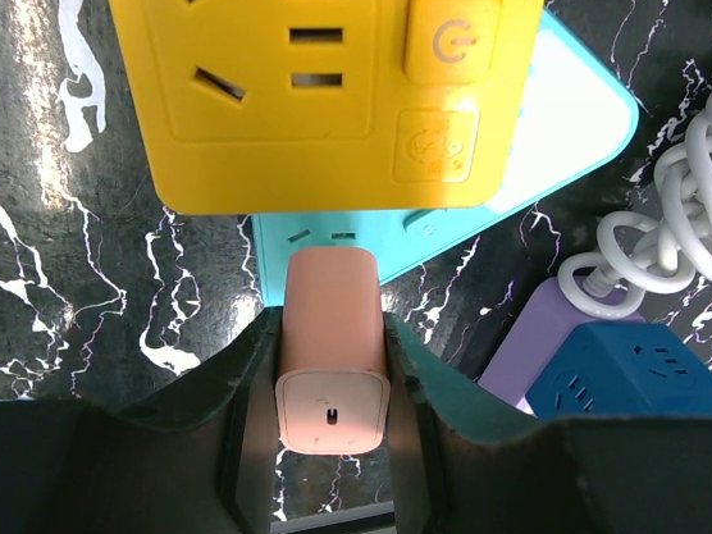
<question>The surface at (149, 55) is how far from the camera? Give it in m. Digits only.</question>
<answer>0.066</answer>
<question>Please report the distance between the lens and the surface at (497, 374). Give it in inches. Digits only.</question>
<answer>11.4</answer>
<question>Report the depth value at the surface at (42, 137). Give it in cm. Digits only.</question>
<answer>14.8</answer>
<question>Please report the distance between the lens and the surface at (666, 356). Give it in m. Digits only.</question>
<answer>0.233</answer>
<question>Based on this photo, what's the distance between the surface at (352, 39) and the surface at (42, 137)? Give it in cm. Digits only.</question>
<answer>12.5</answer>
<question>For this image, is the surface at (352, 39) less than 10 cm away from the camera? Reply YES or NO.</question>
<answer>YES</answer>
